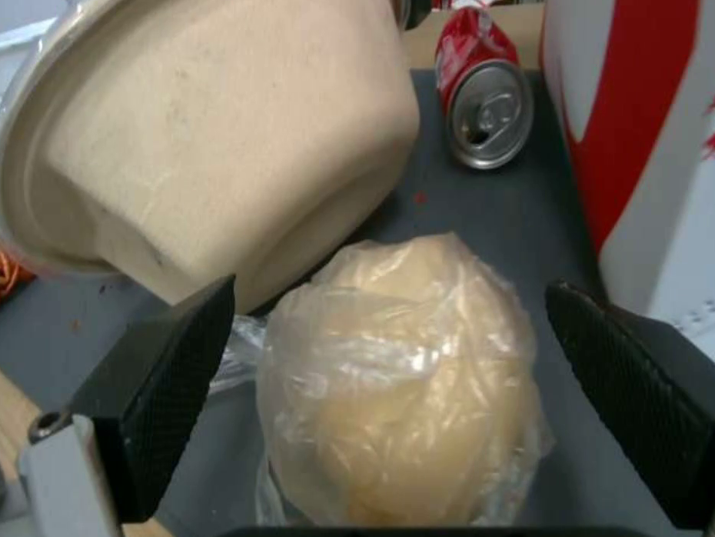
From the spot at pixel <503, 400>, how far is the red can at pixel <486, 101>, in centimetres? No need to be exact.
The distance is about 18 centimetres.
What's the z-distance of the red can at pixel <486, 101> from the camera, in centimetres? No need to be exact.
About 24 centimetres from the camera.
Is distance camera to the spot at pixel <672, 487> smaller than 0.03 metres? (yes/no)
no
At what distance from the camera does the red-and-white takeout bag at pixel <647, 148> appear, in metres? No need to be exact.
The camera is 0.12 metres from the red-and-white takeout bag at pixel <647, 148>.
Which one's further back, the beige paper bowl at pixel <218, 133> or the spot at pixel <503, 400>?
The beige paper bowl at pixel <218, 133> sits farther back.
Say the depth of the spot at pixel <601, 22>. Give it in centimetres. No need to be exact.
Estimated at 16 centimetres.
